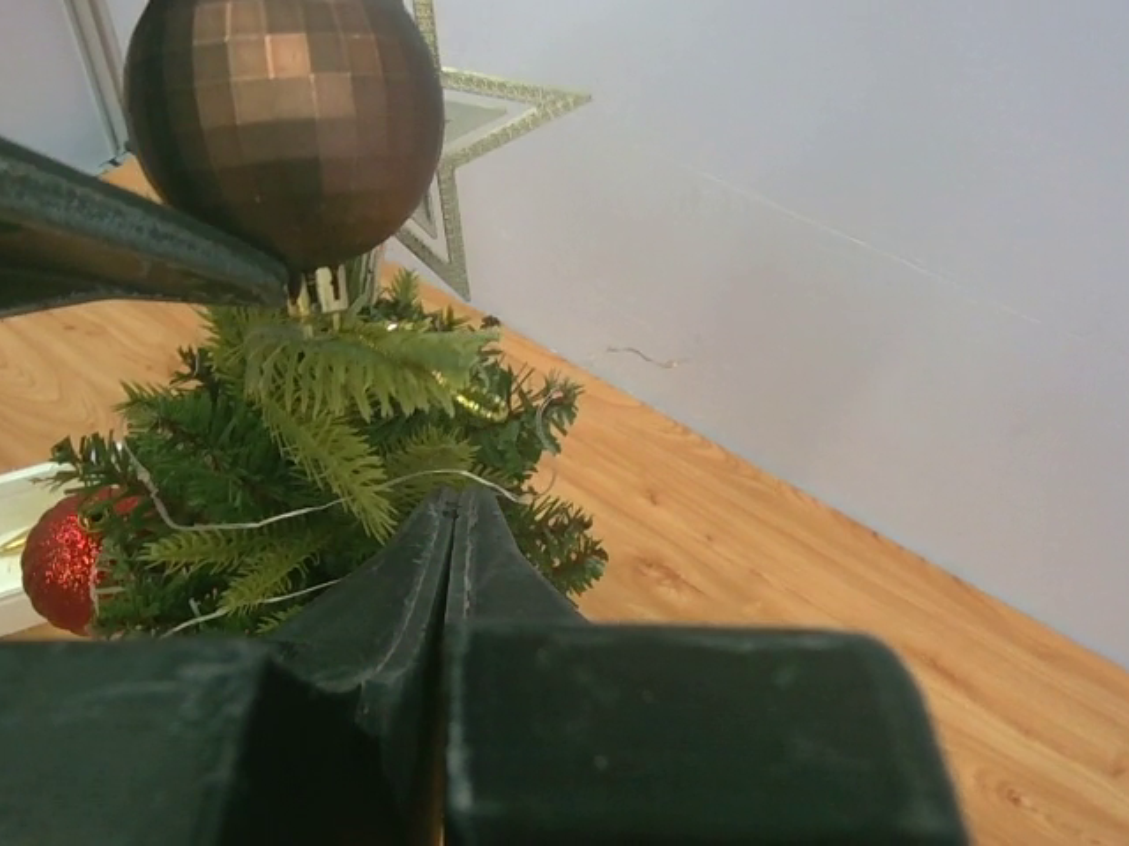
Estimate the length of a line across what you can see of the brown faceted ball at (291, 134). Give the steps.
True span ≈ 4.6 cm
Opposite edges: (131, 134), (443, 134)
Span in pixels = 443 - 131 = 312 px
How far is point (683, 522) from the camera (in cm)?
62.8
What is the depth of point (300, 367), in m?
0.14
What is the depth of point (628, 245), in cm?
61.1
